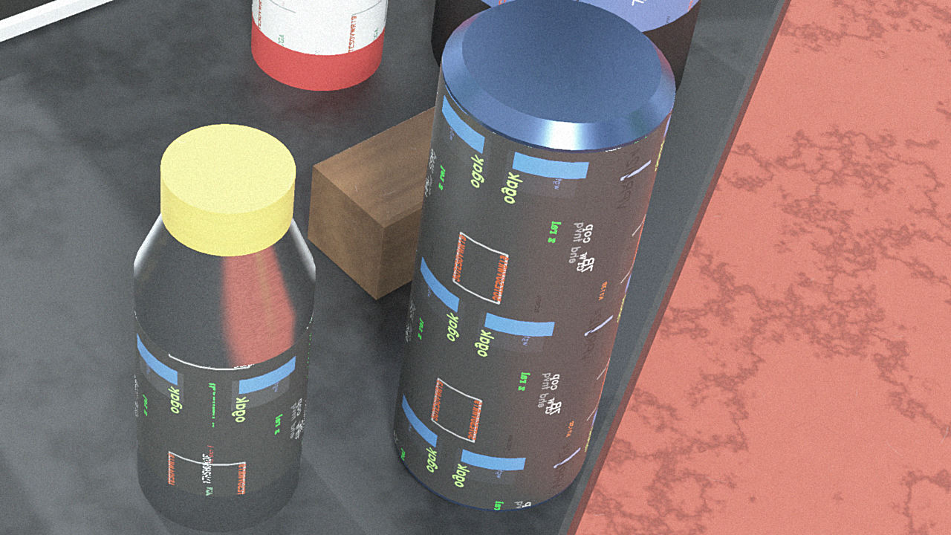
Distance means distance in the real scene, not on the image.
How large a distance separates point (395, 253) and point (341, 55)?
9.5 cm

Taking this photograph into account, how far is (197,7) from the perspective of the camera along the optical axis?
2.044ft

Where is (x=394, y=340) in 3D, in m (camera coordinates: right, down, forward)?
(-0.023, 0.021, 0.524)

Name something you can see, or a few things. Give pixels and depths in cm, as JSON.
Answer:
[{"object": "bottle", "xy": [222, 333], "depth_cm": 41.7}]

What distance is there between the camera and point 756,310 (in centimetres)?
166.0

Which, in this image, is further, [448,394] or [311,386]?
[311,386]

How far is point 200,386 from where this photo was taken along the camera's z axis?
429 millimetres

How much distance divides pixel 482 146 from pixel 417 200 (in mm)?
124

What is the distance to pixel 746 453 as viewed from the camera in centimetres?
153.5

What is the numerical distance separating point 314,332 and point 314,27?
11.2 cm

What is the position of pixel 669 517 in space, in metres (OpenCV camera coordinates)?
(0.157, 0.202, 1.477)

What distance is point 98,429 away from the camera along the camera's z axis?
19.20 inches

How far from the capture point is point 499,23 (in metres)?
0.41

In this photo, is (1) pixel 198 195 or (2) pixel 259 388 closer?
(1) pixel 198 195

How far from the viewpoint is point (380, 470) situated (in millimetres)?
489

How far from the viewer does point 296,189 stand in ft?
1.85

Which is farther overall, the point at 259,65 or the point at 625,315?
the point at 259,65

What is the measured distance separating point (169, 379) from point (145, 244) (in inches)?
1.29
